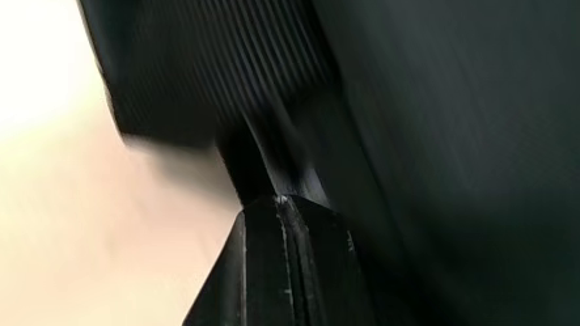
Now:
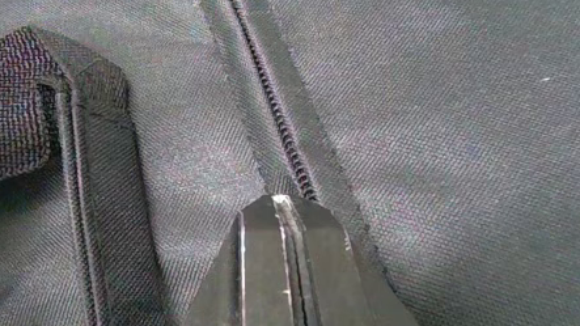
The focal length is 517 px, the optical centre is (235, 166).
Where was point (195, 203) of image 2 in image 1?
out of view
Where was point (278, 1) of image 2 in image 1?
out of view
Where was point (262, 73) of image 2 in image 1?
out of view
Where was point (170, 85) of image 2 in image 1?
out of view
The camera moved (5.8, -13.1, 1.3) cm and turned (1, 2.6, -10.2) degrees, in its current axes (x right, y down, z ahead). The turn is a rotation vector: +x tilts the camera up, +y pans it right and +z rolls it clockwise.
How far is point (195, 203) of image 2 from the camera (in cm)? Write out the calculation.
In image 1: out of view, so can't triangulate
Depth by eye ≈ 11.3 cm
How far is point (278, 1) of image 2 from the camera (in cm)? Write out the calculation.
In image 1: out of view, so can't triangulate
Depth by eye ≈ 12.7 cm
